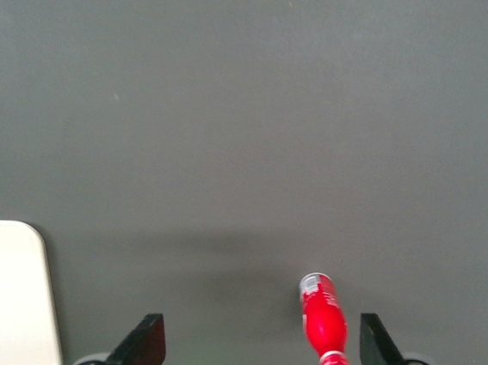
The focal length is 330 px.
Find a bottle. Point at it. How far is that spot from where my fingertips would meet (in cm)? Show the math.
Where the fingertips would meet: at (258, 319), depth ≈ 15.5 cm
Bottle: at (325, 330), depth ≈ 38.8 cm
Ahead = object depth - fingertip depth = 38.8 - 15.5 = 23.3 cm
Right of the fingertips ≈ 6.4 cm
Down from the fingertips ≈ 9.3 cm
Distance = √(ahead² + right² + down²) = √(23.3² + 6.4² + 9.3²) = 25.9 cm
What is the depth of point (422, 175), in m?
0.49
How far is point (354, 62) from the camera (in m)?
0.45
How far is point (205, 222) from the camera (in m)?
0.49
